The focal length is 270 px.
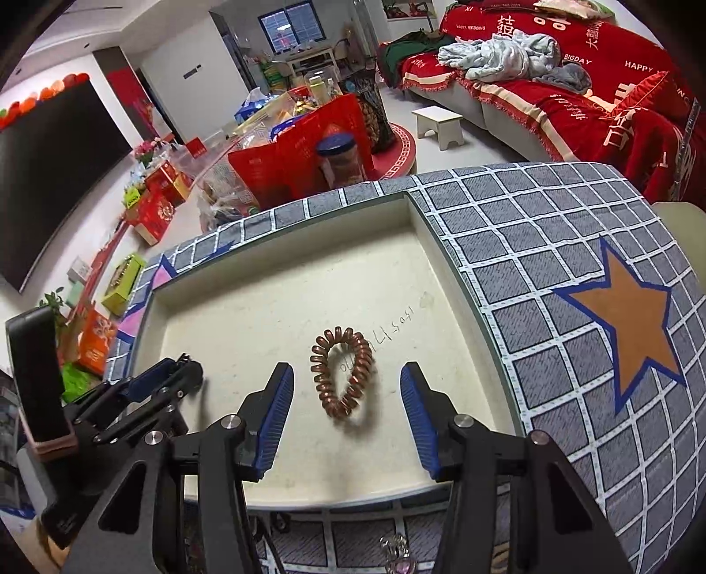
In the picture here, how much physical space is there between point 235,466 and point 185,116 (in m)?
4.940

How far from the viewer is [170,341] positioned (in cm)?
24.5

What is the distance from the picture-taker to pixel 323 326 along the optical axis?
201 mm

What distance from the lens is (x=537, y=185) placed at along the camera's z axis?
0.727ft

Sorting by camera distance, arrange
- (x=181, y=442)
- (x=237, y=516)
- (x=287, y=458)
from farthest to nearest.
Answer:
(x=287, y=458), (x=181, y=442), (x=237, y=516)

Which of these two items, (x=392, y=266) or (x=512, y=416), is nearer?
(x=512, y=416)

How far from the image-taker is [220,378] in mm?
200

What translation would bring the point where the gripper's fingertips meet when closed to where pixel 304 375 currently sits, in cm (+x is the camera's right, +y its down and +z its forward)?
(-2.9, 1.4, 5.2)

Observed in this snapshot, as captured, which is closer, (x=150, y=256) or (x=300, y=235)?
(x=300, y=235)

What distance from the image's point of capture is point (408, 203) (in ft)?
0.707

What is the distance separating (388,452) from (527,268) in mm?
168

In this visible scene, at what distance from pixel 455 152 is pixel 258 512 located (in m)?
1.605

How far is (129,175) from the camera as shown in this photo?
1.868 m

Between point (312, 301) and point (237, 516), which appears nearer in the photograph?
point (237, 516)

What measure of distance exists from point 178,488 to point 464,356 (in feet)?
0.539

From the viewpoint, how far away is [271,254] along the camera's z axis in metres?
0.240

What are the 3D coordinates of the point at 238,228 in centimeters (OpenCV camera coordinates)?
(-13.6, -9.2, 31.6)

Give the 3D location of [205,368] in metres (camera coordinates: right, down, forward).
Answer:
(-0.122, 0.058, 0.210)

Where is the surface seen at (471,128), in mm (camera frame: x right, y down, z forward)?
(805, -1111, 1342)

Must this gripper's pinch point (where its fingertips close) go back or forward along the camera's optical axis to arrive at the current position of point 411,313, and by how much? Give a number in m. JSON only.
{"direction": "forward", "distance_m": 0.058}

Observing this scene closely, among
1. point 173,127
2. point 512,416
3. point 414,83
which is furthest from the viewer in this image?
point 173,127

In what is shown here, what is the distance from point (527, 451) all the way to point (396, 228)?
20.2 cm

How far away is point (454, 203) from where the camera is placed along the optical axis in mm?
240

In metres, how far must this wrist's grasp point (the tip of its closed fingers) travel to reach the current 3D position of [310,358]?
0.050

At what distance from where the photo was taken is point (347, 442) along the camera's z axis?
148 millimetres

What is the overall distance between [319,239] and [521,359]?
187mm

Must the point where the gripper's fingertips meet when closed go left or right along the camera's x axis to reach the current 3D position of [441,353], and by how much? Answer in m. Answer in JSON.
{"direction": "right", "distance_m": 0.060}
